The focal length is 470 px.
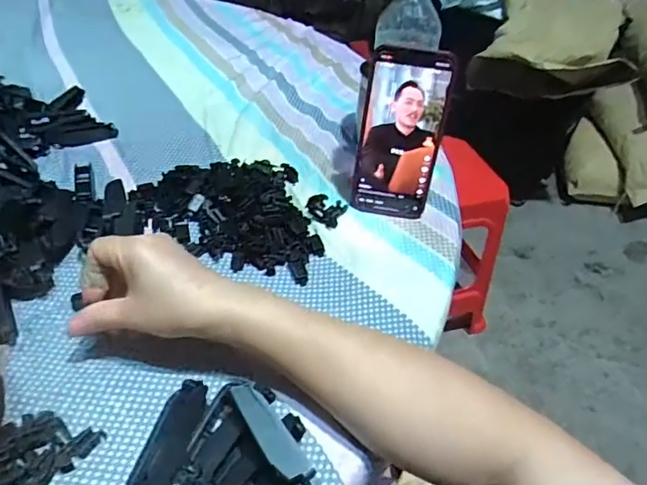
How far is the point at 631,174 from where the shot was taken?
1.85 metres

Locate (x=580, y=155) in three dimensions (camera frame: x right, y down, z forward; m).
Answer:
(1.080, -0.367, 1.987)

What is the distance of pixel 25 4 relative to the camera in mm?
876

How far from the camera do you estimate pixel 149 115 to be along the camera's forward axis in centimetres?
60.8

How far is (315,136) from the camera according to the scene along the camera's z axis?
59.9cm

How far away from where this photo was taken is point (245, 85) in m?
0.69

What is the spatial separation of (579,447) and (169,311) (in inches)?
10.35

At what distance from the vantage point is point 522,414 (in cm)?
28.6

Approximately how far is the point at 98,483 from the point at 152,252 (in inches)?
5.70

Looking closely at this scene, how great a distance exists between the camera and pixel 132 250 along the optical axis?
311 mm

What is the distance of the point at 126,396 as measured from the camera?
33.0 cm

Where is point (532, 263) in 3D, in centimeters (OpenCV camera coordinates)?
(67.8, 6.9, 153.5)

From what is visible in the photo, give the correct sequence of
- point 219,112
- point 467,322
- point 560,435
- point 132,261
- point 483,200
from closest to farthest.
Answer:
point 560,435, point 132,261, point 219,112, point 483,200, point 467,322

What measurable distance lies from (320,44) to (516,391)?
3.496ft

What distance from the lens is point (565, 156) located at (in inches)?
79.85

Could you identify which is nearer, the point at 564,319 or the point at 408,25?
the point at 408,25

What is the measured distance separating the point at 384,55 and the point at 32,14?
754mm

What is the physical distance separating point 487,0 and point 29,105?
1645mm

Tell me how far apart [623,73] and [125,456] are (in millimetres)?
1584

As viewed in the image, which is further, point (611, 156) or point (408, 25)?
point (611, 156)

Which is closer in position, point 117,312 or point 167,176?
point 117,312

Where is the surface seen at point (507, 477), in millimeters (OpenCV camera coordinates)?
(107, 137, 275)

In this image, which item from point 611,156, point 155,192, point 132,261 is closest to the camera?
point 132,261
